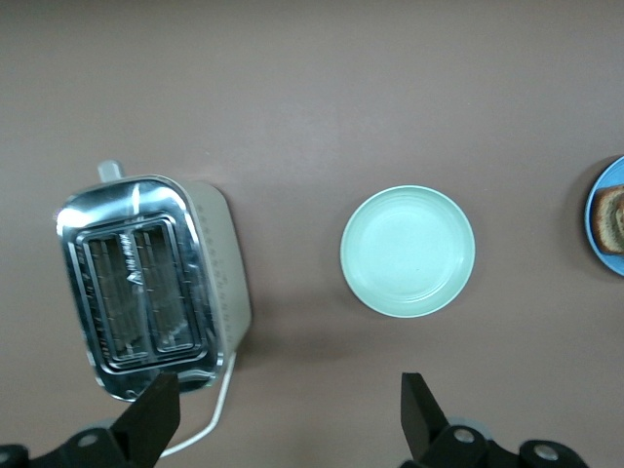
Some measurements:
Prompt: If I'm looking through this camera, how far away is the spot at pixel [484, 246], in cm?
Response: Roughly 58.0 centimeters from the viewpoint.

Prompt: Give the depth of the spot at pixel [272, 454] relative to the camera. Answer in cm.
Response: Around 62.3 centimeters.

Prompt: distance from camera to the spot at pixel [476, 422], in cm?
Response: That's 60.9 centimeters.

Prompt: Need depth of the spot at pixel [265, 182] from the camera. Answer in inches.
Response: Estimated at 22.7 inches.

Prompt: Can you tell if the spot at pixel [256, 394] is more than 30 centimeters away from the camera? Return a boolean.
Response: True

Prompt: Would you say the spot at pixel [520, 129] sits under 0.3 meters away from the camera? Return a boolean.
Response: False

